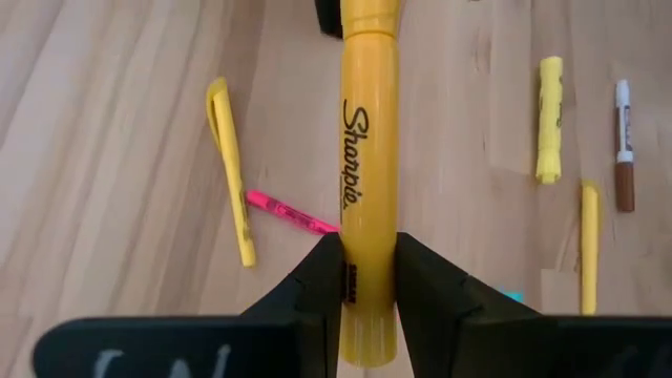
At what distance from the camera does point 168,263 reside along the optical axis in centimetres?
21.8

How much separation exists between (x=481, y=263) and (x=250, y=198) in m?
0.181

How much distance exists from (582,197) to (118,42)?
39.4 cm

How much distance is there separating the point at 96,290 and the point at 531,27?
427 millimetres

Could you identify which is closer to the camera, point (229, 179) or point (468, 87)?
point (229, 179)

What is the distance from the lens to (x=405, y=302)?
0.086 meters

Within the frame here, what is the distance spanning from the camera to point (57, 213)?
0.698ft

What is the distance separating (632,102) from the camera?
33.8 cm

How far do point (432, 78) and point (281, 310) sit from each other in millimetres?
279

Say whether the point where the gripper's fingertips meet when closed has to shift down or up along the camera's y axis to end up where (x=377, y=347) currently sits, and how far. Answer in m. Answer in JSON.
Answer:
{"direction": "down", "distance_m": 0.025}

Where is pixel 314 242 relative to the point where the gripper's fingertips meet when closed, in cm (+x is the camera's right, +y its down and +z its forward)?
(-2.7, 1.6, 13.1)

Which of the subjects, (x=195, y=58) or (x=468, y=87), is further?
(x=468, y=87)

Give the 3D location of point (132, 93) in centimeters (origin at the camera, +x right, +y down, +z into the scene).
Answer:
(-14.7, -7.0, 24.0)

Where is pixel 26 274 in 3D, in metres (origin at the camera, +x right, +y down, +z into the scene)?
(-0.187, 0.049, 0.202)

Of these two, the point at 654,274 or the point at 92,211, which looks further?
the point at 654,274

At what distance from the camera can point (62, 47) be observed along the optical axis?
0.238 meters

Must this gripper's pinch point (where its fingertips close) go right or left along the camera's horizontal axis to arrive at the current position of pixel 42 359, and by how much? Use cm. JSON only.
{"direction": "left", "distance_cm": 4.1}

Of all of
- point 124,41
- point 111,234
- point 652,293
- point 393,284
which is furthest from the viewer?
point 652,293

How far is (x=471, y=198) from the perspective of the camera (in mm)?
274

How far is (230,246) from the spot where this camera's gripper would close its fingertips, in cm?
14.6

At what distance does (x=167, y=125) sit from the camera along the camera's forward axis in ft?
0.786

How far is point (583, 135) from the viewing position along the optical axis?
1.030 ft

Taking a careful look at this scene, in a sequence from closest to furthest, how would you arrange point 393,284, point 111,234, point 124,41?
point 393,284
point 111,234
point 124,41

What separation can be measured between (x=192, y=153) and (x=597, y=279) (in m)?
0.336

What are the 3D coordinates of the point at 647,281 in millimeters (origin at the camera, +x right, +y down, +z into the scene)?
(265, 77, 289)

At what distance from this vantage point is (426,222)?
26.2 cm

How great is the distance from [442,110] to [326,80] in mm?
102
